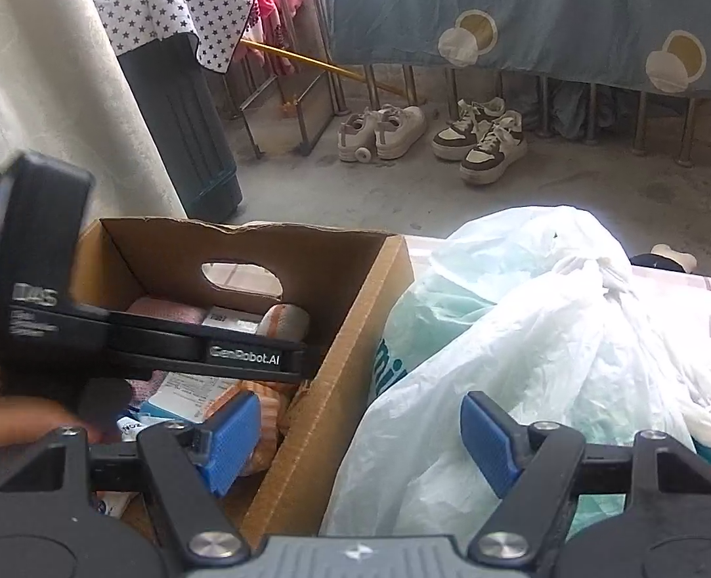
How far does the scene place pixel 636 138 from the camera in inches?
47.50

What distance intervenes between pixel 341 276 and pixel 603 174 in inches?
44.70

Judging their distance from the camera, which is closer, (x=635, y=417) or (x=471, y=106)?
(x=635, y=417)

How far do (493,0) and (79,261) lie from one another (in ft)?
4.014

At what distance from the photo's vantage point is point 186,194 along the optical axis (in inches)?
45.67

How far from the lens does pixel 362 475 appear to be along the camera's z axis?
18.7 cm

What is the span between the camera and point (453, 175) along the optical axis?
1323mm

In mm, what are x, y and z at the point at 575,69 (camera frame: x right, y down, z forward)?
(596, -594, 1141)

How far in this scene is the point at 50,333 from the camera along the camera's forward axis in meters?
0.161

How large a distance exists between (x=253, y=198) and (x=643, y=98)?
46.42 inches

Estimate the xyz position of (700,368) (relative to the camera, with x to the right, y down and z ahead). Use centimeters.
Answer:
(14.4, 3.3, 16.5)

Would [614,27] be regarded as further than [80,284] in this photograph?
Yes

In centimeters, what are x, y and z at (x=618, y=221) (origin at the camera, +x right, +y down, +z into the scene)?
(64.3, -16.6, 107.0)

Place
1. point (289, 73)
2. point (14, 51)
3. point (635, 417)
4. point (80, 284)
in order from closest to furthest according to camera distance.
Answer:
point (635, 417) < point (80, 284) < point (14, 51) < point (289, 73)

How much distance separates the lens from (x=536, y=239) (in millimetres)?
211

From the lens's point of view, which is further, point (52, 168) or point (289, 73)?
point (289, 73)

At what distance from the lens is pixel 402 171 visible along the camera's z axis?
1.381 metres

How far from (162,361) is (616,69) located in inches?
51.80

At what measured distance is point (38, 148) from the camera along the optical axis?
666mm

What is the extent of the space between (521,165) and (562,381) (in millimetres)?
1256

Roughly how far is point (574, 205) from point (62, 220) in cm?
119.4

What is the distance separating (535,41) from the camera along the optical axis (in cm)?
114.6

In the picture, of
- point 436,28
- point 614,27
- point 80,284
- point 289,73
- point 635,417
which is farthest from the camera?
point 289,73
